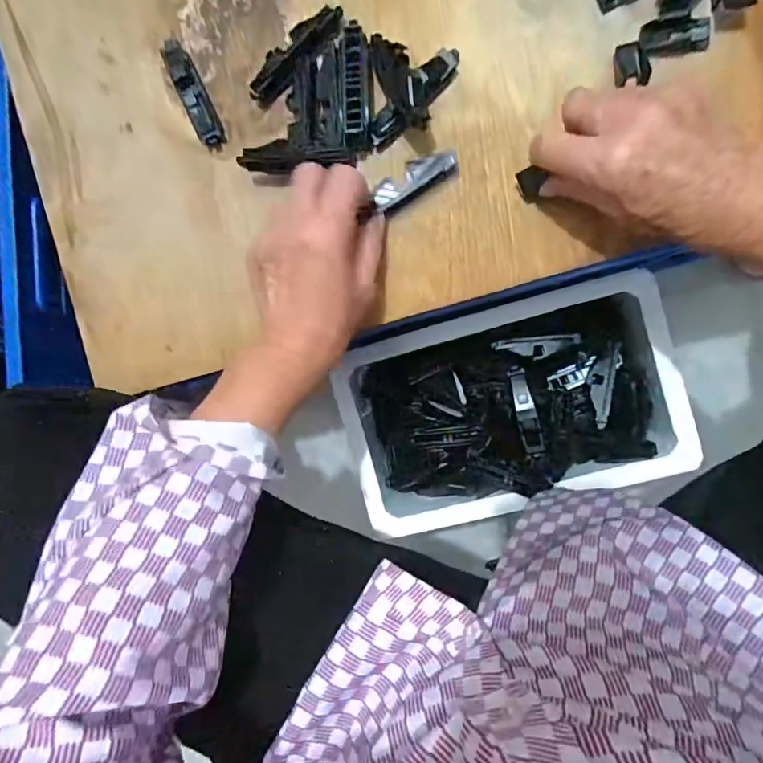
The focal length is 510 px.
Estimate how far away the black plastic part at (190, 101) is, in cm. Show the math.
Edges: (166, 39), (219, 149)
Physical span ≈ 8.8 cm
Apparent span = sqrt((219 - 166)^2 + (149 - 39)^2) = 122 px
Distance = focal length * physical span / apparent span = 510 * 8.8 / 122 = 36.8 cm
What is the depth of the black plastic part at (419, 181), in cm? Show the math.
Edges: (372, 205), (455, 152)
Physical span ≈ 6.8 cm
Apparent span = sqrt((455 - 372)^2 + (205 - 152)^2) = 98 px
Distance = focal length * physical span / apparent span = 510 * 6.8 / 98 = 35.4 cm
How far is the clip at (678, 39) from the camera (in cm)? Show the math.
Edges: (638, 40), (710, 33)
Physical span ≈ 4.7 cm
Apparent span = sqrt((710 - 638)^2 + (40 - 33)^2) = 72 px
Distance = focal length * physical span / apparent span = 510 * 4.7 / 72 = 33.3 cm
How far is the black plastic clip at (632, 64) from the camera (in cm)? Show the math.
Edges: (636, 41), (636, 85)
Physical span ≈ 2.8 cm
Apparent span = 85 - 41 = 44 px
Distance = focal length * physical span / apparent span = 510 * 2.8 / 44 = 32.5 cm
